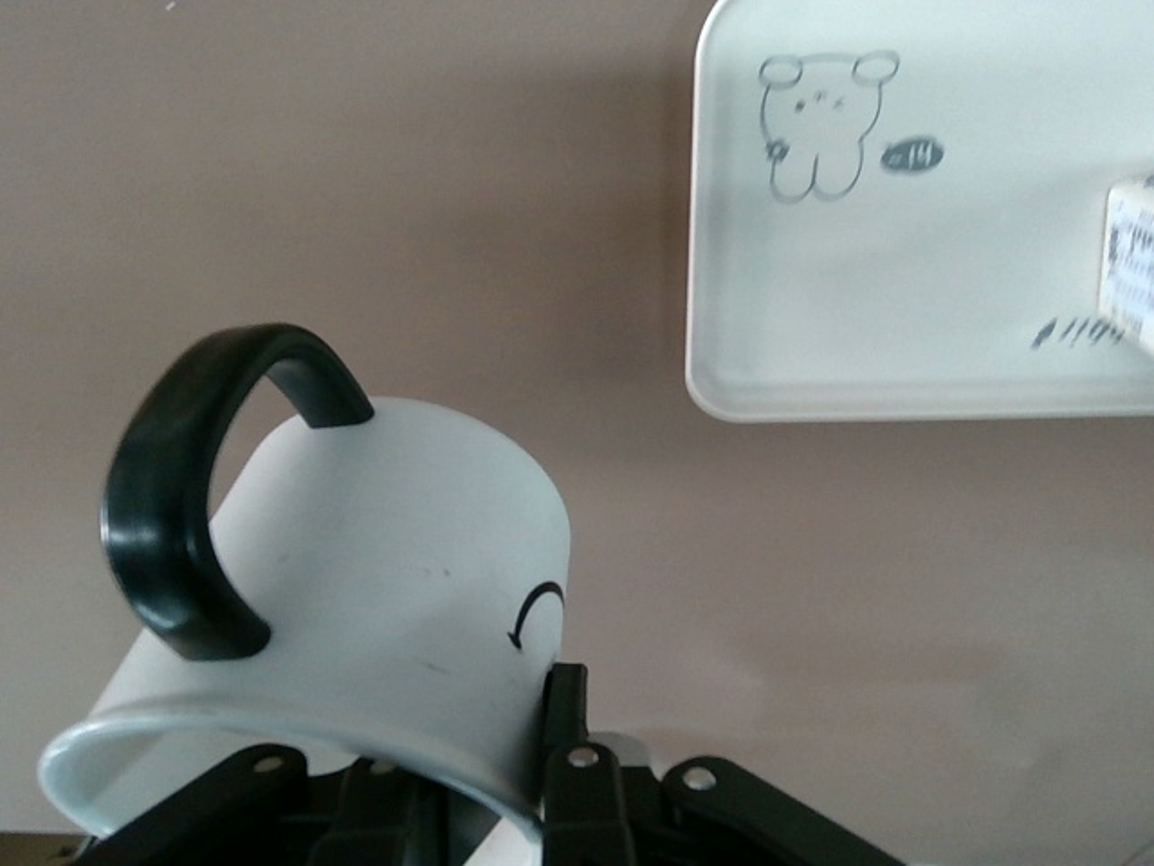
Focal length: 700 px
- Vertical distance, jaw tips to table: 25 centimetres.
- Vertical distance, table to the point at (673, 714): 0 centimetres.
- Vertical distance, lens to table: 34 centimetres.
